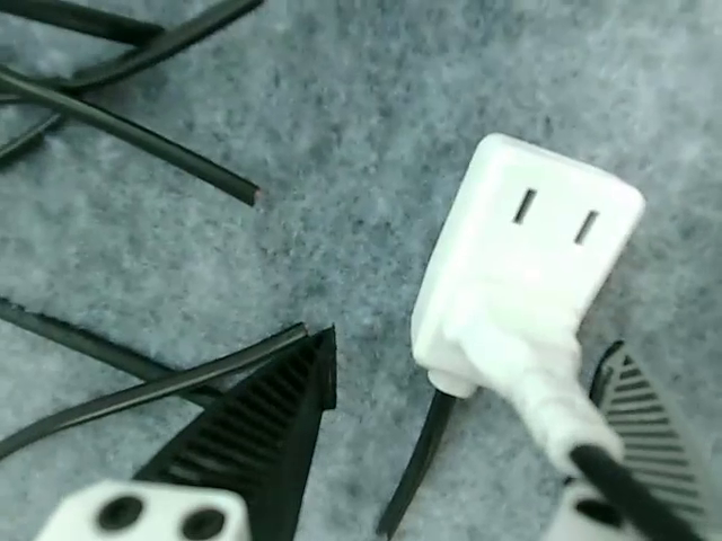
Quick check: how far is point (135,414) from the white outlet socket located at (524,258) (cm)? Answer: 11.0 cm.
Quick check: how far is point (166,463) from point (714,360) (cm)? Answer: 12.1 cm.
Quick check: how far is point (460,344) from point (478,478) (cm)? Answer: 5.7 cm.
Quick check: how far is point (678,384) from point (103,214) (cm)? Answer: 14.3 cm.
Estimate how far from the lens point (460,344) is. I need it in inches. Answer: 4.0 in.
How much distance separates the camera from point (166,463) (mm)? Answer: 83 mm.
